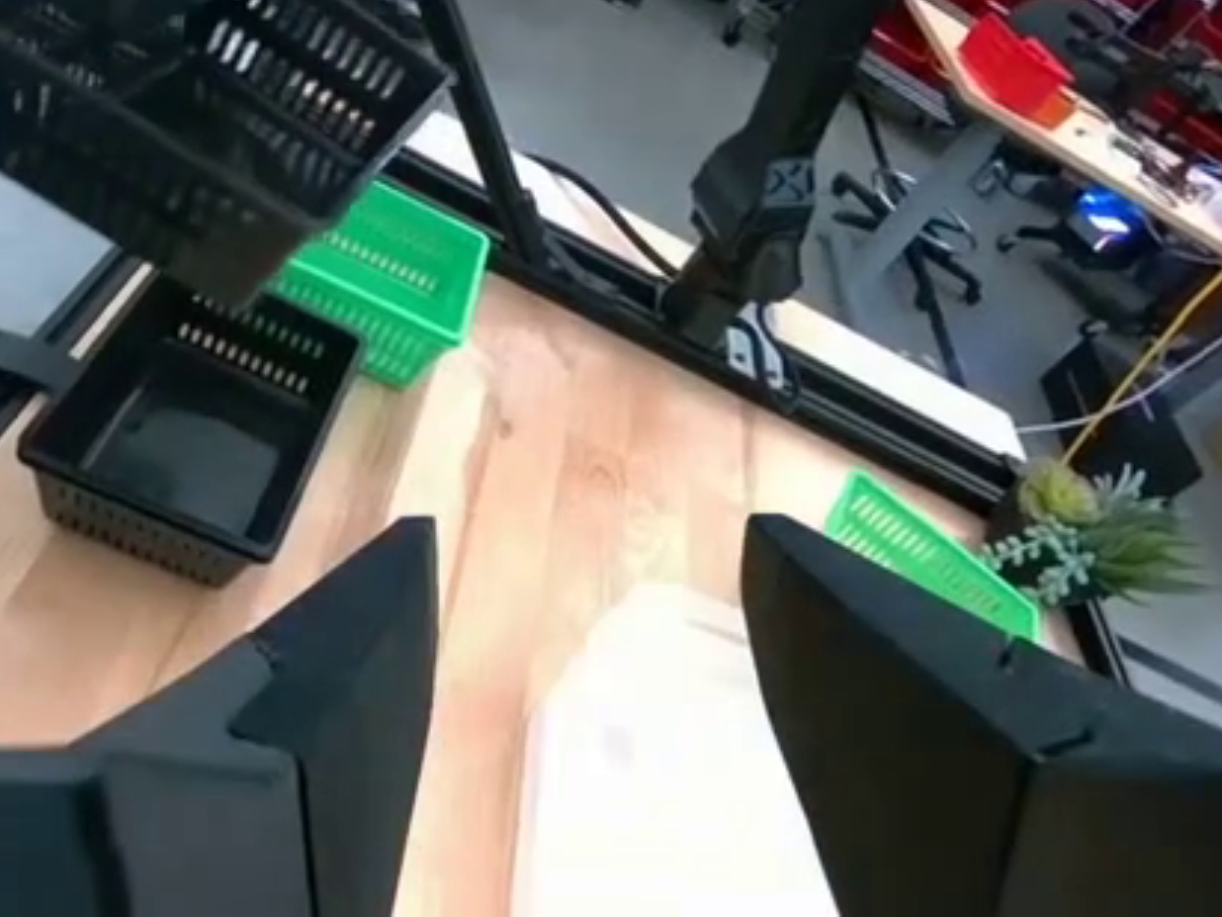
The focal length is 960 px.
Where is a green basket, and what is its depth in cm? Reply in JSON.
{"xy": [879, 526], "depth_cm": 63.5}
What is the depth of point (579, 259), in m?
0.729
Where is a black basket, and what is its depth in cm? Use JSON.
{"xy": [108, 129], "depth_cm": 24.9}
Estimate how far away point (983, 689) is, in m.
0.065
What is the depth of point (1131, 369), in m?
2.910
